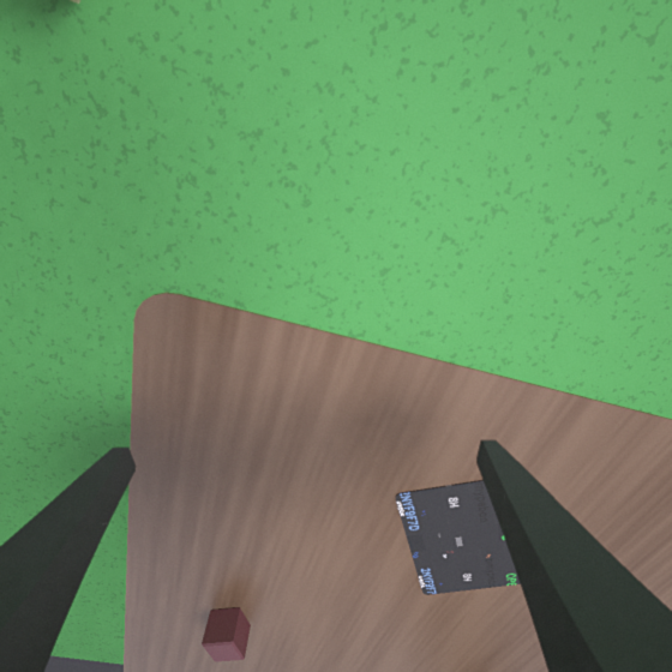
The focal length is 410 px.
Fingertips to the card @ [455, 538], what's the distance?
[A] 57 millimetres
[B] 119 millimetres
[C] 82 millimetres
[D] 39 millimetres
[B]
In the wrist view, how should the gripper be shifted to sit in line with the block @ [226, 634]?
[A] 51 millimetres left, then 163 millimetres down
[B] 51 millimetres right, then 163 millimetres up
[C] 51 millimetres right, then 163 millimetres down
[D] 51 millimetres left, then 163 millimetres up
[A]
Could you work out how far sideways the hand needs to shift to line up with the spot at [270, 63]? Answer in mm.
7 millimetres left
